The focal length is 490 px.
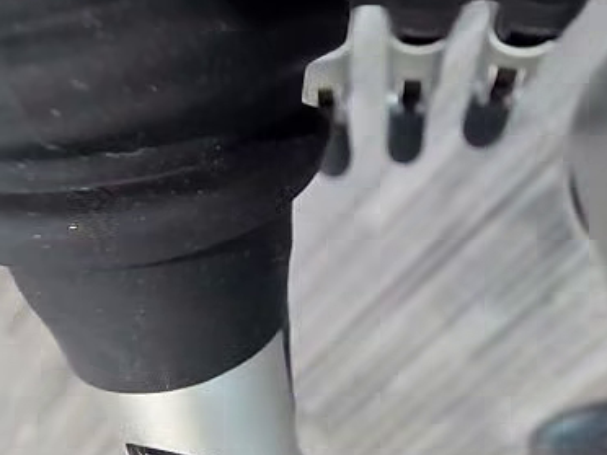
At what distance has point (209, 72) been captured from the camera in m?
0.053

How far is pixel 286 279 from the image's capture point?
7.7 centimetres

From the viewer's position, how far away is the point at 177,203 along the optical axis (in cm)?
5.8

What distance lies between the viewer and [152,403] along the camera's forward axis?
2.74 inches

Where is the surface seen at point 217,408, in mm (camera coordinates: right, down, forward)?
(-12, 26, 72)

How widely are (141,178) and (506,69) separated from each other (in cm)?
13.2

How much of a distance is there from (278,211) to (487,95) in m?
0.136

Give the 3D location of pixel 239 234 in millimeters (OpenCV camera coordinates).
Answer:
(-8, 1, 63)

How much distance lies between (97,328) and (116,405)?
0.043 feet

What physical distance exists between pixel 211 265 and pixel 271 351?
20mm

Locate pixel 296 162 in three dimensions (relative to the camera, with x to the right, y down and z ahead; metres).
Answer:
(-0.001, -0.009, 0.065)

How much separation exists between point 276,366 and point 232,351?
1.0 centimetres

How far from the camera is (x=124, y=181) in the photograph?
0.190ft

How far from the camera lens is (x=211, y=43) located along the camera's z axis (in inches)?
2.03

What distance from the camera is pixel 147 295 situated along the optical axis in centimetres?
6.3

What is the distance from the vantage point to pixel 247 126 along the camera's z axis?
0.060 metres

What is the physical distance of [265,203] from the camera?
6.3cm

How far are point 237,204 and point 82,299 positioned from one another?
23mm
